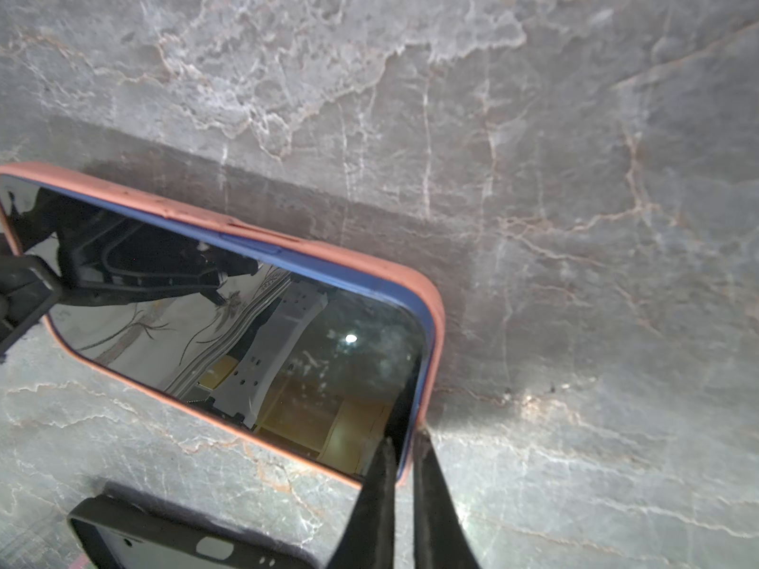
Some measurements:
<question>Would you say the pink phone case seen at <47, 174> is left or right of the gripper? Reply in plain English.</question>
<answer>It's left for the pink phone case seen at <47, 174>.</answer>
<question>Along the hand's up/down axis, how far is the pink phone case seen at <47, 174> from the gripper's pointing line? Reply in plain English.</question>
<answer>Go 0.068 meters up.</answer>
